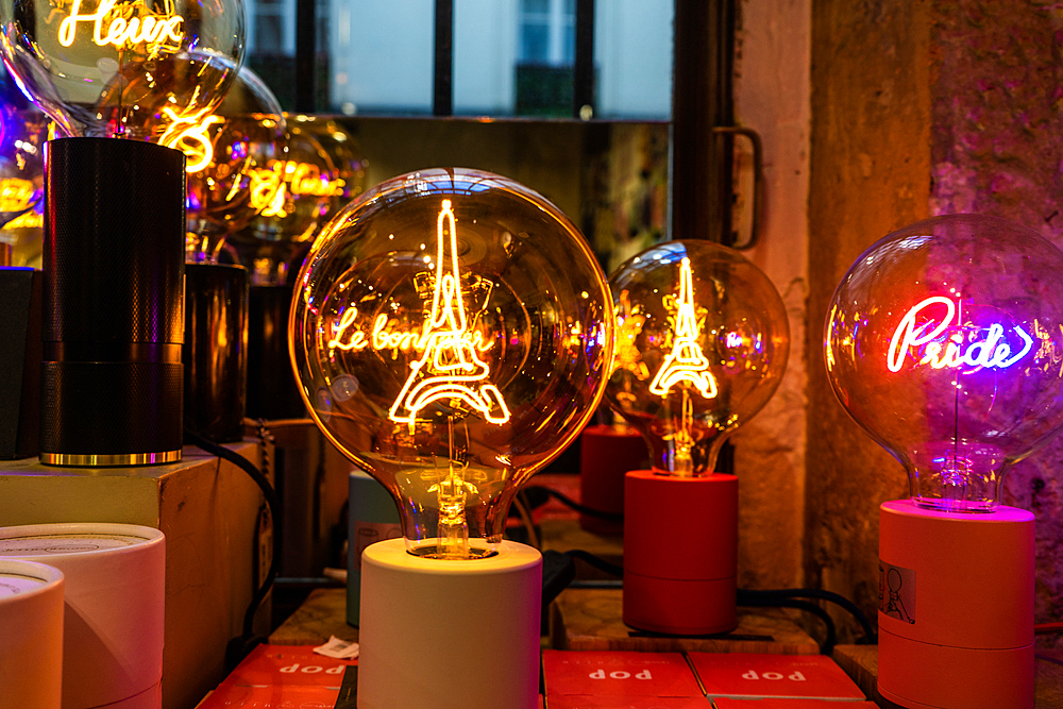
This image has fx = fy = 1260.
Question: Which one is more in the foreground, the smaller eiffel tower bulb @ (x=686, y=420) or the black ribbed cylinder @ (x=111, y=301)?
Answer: The nearer one is the black ribbed cylinder.

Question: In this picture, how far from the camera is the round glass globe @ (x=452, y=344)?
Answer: Roughly 21.8 in from the viewpoint.

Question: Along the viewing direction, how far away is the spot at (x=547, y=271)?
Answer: The camera is 21.9 in from the spot at (x=547, y=271).

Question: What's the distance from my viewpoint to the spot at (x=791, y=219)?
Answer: Somewhere near 36.6 in.

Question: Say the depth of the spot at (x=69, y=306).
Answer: 24.4 in from the camera.

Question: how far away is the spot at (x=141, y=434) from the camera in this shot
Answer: Approximately 24.6 in.

